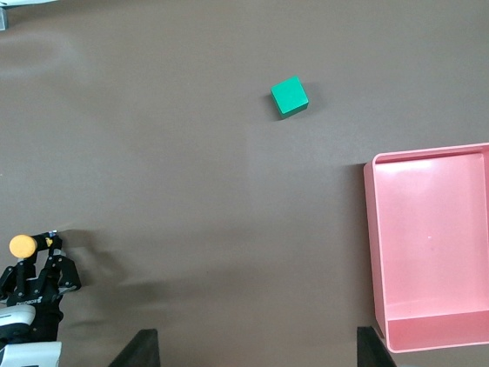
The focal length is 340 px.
<question>How wide is the green cube, so I know how far to open the claw?</question>
<answer>0.050 metres</answer>
<question>I want to know how far the green cube is from the camera.</question>
<answer>0.559 metres</answer>
